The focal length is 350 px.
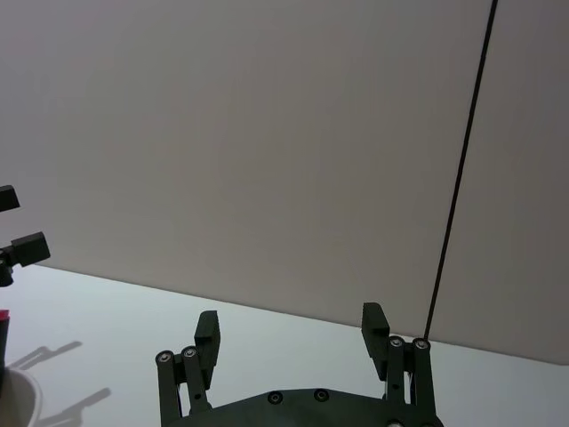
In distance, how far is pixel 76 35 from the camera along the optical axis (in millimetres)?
395

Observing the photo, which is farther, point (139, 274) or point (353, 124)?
point (139, 274)

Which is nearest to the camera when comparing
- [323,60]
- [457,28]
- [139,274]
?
[457,28]

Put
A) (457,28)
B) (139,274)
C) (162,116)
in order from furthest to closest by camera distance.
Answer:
(139,274)
(162,116)
(457,28)

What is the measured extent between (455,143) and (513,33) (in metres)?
0.096

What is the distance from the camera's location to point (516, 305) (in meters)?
0.359

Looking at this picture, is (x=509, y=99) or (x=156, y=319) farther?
(x=156, y=319)

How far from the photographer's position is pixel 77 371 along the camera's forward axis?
0.358m

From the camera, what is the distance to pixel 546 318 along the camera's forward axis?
356mm

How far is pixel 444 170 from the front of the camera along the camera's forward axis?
13.23 inches

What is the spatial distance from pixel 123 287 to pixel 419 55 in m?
0.453

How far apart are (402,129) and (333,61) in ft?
0.300

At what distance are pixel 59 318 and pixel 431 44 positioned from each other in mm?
503

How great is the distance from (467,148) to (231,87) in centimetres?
24.0

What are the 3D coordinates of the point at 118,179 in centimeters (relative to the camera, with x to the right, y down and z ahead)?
(-21.1, -4.4, 44.8)

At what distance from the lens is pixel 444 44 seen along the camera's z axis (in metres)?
0.301

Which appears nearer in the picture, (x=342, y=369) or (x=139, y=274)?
(x=342, y=369)

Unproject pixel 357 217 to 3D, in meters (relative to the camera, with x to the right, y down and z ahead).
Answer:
(0.080, 0.004, 0.377)

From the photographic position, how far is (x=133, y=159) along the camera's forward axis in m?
0.431

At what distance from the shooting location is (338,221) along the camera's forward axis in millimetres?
384

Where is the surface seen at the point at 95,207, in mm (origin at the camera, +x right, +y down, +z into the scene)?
(-255, -8, 473)

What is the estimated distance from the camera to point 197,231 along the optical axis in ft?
1.447

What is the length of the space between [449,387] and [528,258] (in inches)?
5.93
